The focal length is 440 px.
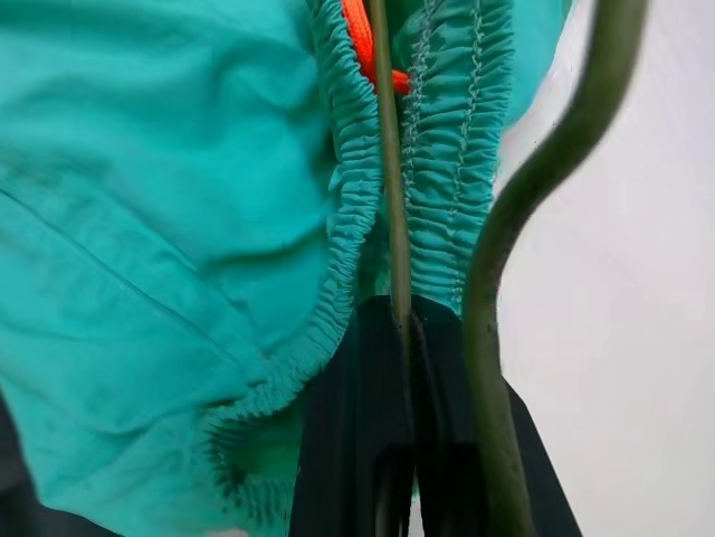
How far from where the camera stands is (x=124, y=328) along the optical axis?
0.397 ft

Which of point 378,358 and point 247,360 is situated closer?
point 378,358

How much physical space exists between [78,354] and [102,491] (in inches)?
1.44

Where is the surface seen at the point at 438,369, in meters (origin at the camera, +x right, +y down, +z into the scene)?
(0.013, 0.015, 0.066)

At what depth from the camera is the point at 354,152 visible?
0.345 feet

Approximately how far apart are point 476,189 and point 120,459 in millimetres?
104

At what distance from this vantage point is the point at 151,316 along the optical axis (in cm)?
12.2

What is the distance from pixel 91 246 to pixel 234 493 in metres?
0.078

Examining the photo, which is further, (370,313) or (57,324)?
(57,324)

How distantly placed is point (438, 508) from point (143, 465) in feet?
0.239

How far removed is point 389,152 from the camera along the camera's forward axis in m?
0.097

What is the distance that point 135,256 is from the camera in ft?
0.404

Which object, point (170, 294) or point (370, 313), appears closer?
point (370, 313)

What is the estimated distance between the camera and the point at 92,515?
103 millimetres

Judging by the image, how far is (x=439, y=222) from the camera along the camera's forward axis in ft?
0.326

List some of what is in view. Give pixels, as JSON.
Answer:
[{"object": "thin hanger wire", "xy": [396, 204]}]

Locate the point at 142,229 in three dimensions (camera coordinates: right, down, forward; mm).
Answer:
(-60, -11, 126)

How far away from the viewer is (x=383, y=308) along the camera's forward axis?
8.0 cm
